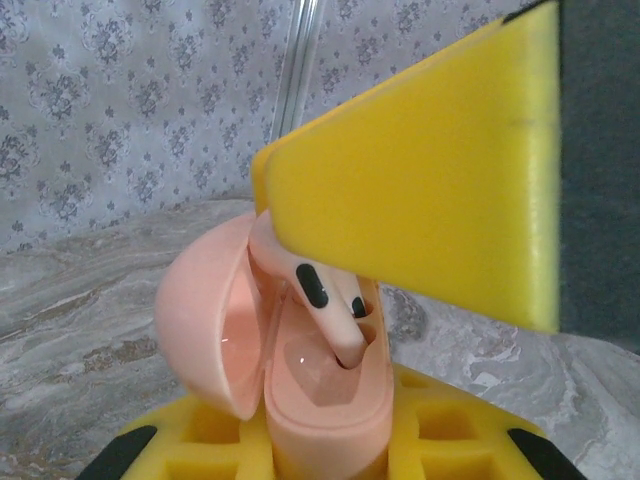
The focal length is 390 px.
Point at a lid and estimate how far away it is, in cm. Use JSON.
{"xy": [210, 322], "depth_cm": 5.3}
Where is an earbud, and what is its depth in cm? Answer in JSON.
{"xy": [325, 289], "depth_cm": 6.4}
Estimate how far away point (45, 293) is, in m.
0.390
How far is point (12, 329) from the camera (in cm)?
34.2
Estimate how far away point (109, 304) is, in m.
0.398
